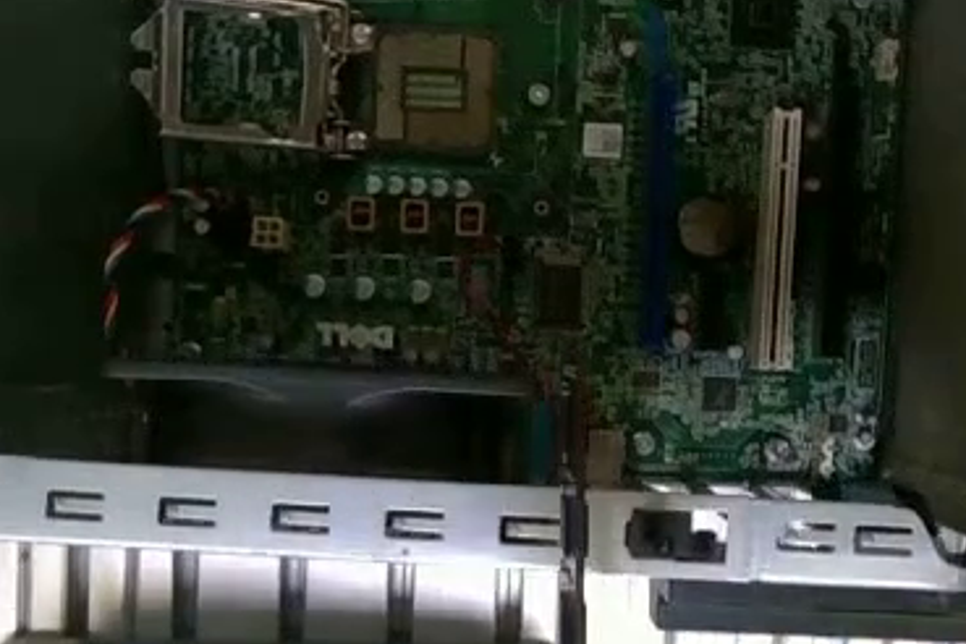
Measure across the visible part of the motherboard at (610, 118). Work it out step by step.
Actual size ≈ 25.0 cm
Endpoints: (143, 88), (898, 138)
Size in pixels = √((898 - 143)² + (138 - 88)²) = 757 px
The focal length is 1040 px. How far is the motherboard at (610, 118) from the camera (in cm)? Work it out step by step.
Depth = focal length × actual size / size in pixels = 1040 × 25.0 / 757 = 34.3 cm
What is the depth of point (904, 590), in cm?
21.6
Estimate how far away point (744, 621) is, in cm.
23.6
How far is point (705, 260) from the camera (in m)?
0.353
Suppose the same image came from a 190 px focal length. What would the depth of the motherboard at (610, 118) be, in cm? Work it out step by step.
Depth = focal length × actual size / size in pixels = 190 × 25.0 / 757 = 6.3 cm
